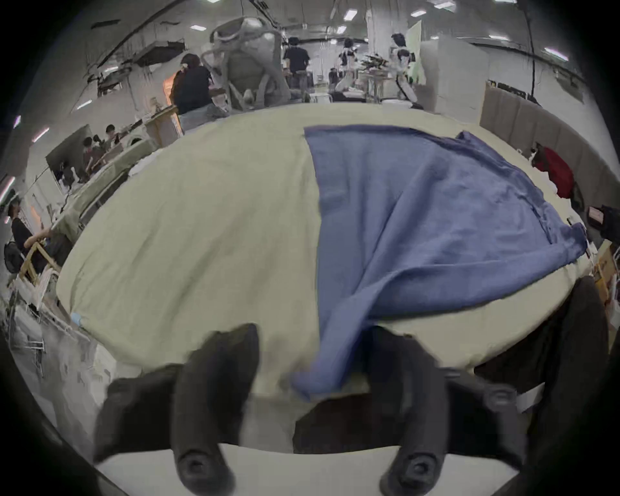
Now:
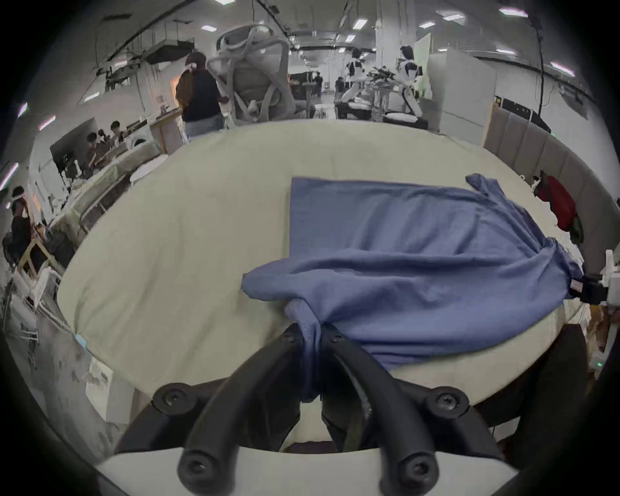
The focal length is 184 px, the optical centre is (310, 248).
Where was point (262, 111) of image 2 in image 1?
[257, 100]
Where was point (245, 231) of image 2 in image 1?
[252, 182]
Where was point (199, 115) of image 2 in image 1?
[195, 106]
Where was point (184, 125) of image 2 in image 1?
[180, 121]
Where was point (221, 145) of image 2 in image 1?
[220, 129]
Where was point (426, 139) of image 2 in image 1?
[423, 116]
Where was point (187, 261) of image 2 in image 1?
[191, 215]
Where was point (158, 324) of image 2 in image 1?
[155, 277]
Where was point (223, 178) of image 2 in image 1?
[226, 150]
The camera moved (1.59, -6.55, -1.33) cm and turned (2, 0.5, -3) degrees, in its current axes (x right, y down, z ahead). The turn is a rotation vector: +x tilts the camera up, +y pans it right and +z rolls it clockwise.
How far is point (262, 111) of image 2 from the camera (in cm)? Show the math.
Match in image 1: (257, 100)
Lens distortion: too large to triangulate
Depth ~ 91.2 cm
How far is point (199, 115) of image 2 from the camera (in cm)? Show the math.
Match in image 1: (195, 106)
Lens distortion: too large to triangulate
Depth ~ 100.9 cm
